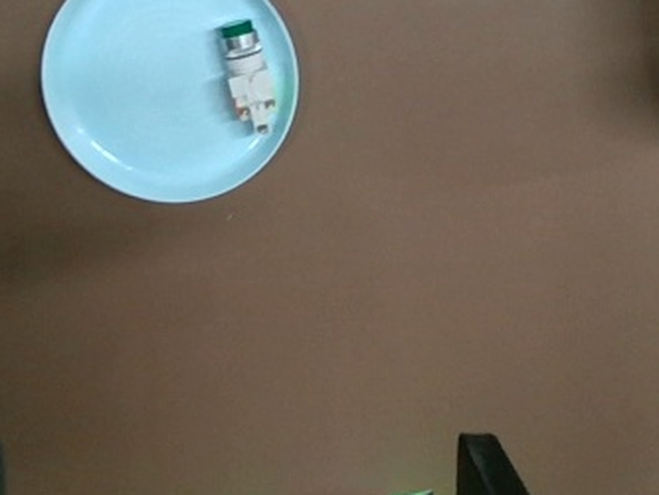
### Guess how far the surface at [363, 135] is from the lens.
Roughly 59.2cm.

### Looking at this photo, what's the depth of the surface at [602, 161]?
Roughly 62.1cm.

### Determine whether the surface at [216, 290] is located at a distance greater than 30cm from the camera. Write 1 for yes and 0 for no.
1

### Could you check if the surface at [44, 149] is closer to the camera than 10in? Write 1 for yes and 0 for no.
0

